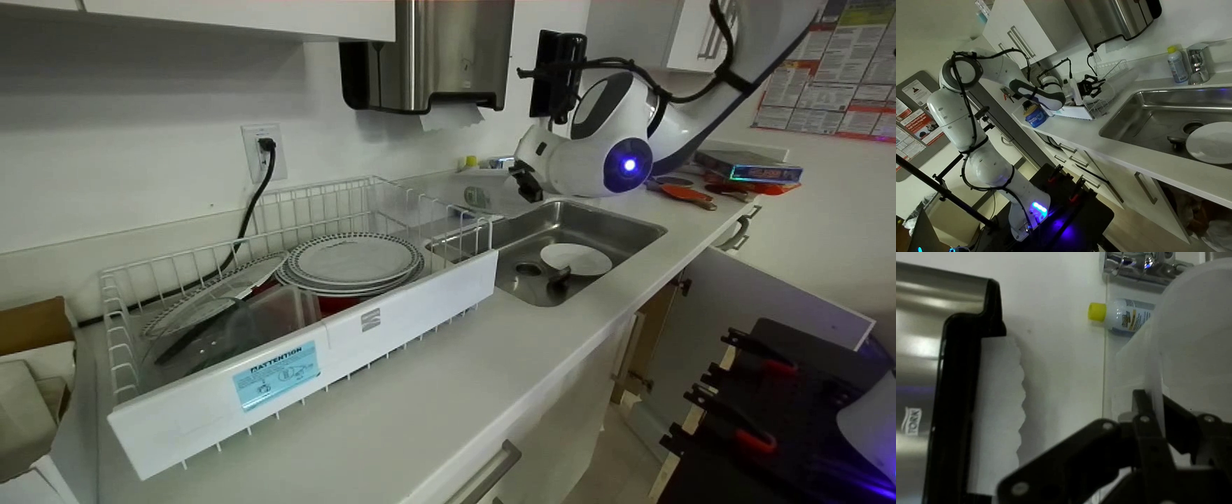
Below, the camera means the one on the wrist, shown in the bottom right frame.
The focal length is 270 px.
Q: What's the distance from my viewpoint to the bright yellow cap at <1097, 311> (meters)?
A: I'd estimate 0.483 m.
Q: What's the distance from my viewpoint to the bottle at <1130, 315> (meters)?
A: I'd estimate 0.482 m.
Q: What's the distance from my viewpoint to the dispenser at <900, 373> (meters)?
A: I'd estimate 0.231 m.
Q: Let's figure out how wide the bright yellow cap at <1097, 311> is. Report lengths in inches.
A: roughly 1.3 in
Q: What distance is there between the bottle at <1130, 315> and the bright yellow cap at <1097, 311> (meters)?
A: 0.060 m
